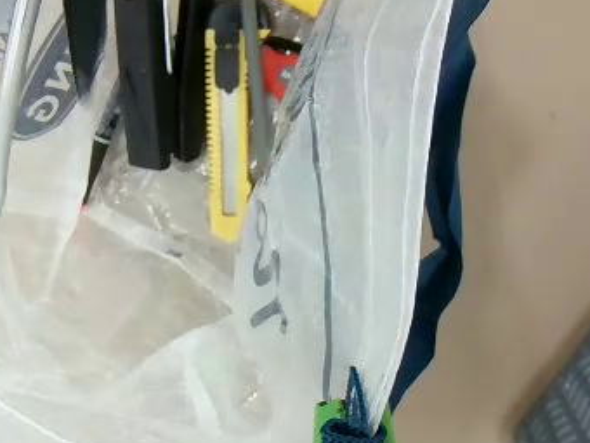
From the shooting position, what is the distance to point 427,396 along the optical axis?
386 millimetres

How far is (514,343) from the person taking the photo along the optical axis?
0.374 m

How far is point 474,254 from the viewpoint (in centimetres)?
37.3

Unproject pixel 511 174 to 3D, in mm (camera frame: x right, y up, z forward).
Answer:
(129, 30, 365)

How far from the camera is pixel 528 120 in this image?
0.360m

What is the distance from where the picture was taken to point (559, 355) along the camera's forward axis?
372 millimetres

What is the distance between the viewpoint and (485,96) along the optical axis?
362 mm

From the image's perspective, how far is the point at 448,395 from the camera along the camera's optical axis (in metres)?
0.384

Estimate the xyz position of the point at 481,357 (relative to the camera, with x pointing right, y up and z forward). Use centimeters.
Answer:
(11.7, -8.3, 37.8)

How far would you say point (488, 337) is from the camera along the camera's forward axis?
1.235 ft

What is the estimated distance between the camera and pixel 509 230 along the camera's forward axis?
1.208 feet
